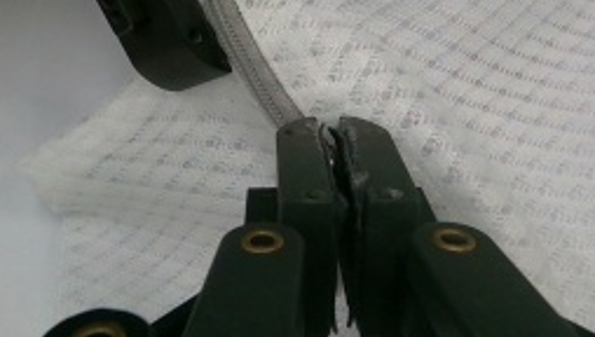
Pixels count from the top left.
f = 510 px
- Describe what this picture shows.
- A dark gripper with two jaws reaches over white mesh fabric, with its tips at a grey strip and another dark part visible at the top left.
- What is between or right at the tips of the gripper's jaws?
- The end of a grey strip
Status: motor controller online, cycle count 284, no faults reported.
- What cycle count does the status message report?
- The reported cycle count is 284.
- What's the depth of point (504,265) in this frame? Reply in plain English.
- I'd say 0.07 m.
- From where this photo was taken, how far away is the grey zipper strip seen at (256,78)? Reply in plain English.
- Maybe 0.10 m.
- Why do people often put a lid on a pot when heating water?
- A lid keeps heat in, so the water boils faster.
- Estimate the distance from the camera to point (139,162). Reply in plain English.
- Close to 0.14 m.
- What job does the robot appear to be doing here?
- Closing or opening a zipper
- Need the closer of point (1,69) and point (575,167) to the camera. Reply in plain English.
- Point (575,167) sits closer.
